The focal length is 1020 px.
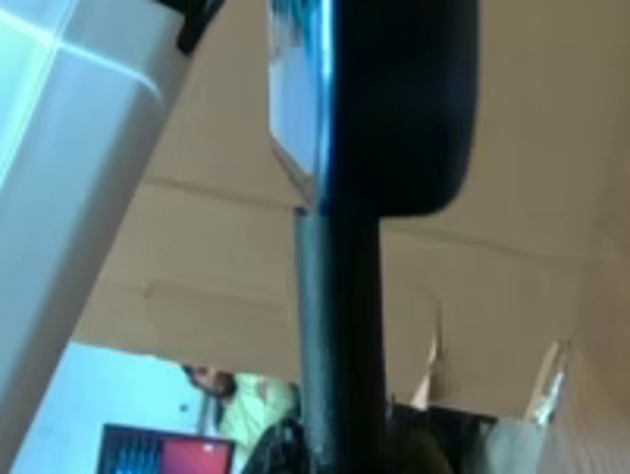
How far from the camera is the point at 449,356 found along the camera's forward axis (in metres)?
0.913

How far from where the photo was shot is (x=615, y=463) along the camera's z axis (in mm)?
747

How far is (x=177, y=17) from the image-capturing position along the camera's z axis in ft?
0.742

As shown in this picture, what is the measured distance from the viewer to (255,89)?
830 mm

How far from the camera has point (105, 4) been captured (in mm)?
222

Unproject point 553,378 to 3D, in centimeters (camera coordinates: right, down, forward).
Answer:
(21.3, 12.3, 91.5)

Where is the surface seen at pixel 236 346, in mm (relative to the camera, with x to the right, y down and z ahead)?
(-66, 92, 907)

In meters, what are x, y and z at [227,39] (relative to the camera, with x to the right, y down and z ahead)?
(-0.070, -0.161, 0.816)

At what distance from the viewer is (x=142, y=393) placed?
3438 mm

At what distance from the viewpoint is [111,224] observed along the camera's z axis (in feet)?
0.813

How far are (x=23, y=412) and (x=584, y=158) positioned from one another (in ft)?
2.188

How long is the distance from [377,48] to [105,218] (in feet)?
0.656

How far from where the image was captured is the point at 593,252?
86.0 cm

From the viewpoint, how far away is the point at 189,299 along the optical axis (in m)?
0.892
